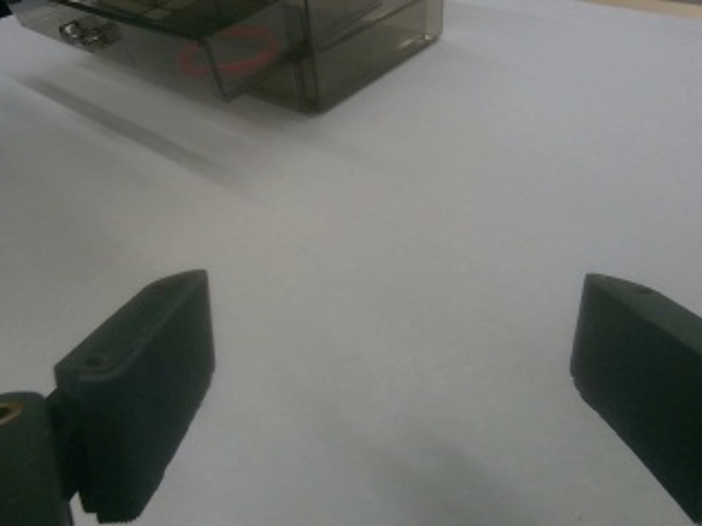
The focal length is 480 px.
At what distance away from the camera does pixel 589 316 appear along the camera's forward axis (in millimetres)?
89

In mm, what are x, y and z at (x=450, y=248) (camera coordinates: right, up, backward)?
(41, 6, -196)

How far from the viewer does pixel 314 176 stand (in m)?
0.23

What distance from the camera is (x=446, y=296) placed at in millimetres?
179

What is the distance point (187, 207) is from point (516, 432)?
16.8 centimetres

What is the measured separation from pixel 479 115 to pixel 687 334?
218mm

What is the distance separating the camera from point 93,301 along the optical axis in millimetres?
186

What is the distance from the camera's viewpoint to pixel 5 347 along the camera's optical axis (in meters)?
0.17

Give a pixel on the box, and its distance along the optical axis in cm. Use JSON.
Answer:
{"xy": [323, 42], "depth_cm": 26.1}

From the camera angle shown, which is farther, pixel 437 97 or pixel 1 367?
pixel 437 97

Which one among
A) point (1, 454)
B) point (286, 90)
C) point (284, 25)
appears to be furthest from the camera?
point (286, 90)

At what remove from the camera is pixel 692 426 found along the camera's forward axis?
6.9cm

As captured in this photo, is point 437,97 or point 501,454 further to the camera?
point 437,97

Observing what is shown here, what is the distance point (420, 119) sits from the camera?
0.27 m

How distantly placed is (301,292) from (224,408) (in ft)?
0.17

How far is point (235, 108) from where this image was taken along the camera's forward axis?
0.29m

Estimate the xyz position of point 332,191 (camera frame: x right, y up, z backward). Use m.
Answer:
(-0.009, 0.034, -0.225)

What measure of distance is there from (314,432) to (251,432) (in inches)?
0.77
